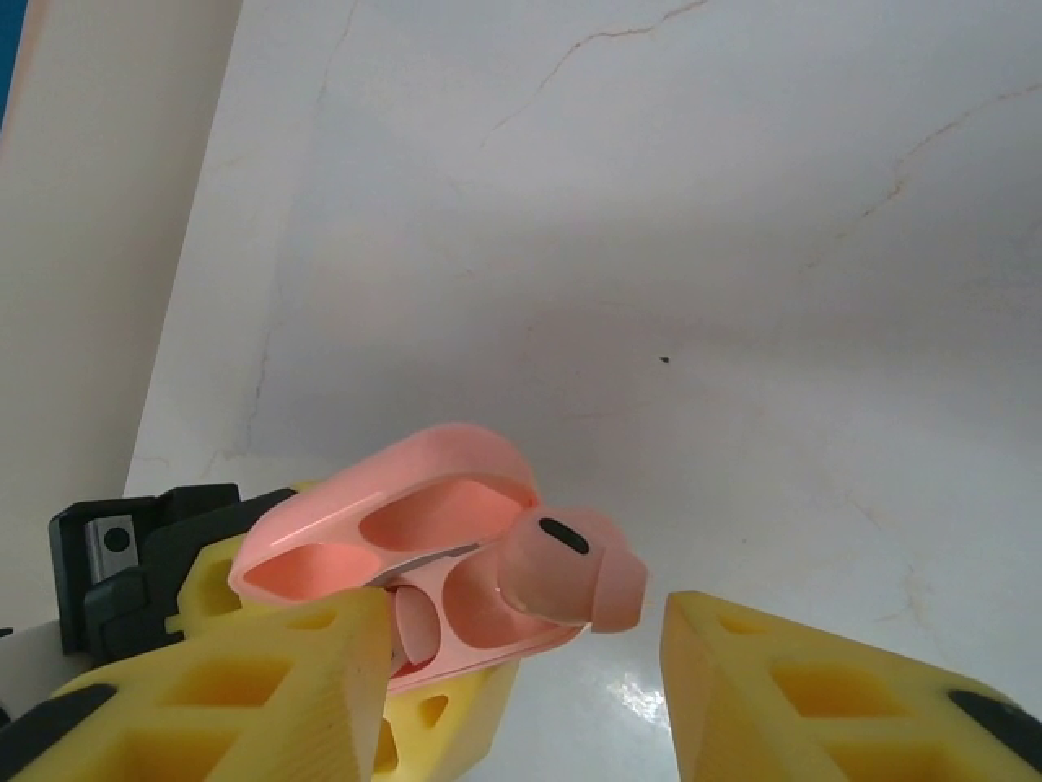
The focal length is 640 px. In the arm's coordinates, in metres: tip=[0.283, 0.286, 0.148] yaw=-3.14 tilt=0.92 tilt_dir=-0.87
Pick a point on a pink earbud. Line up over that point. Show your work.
Pink earbud: pixel (570, 569)
Where the gripper would land: (548, 616)
Error right in the image ≈ 0.004 m
Error up in the image ≈ 0.007 m
Image right, in the arm's axes = (cos(yaw), sin(yaw)) = (cos(-3.14), sin(-3.14)) = (-1.000, -0.002)
Image up, in the arm's axes = (-sin(yaw), cos(yaw)) = (0.002, -1.000)
Move = error right × image right + error up × image up = 0.004 × (-1.000, -0.002) + 0.007 × (0.002, -1.000) = (-0.004, -0.007) m
New position = tip + move = (0.283, 0.286) + (-0.004, -0.007) = (0.279, 0.279) m
Distance to move = √((-0.004)² + (-0.007)²) = 0.008 m
Lined up to begin with (within 0.02 m)? 0.008 < 0.02, so yes
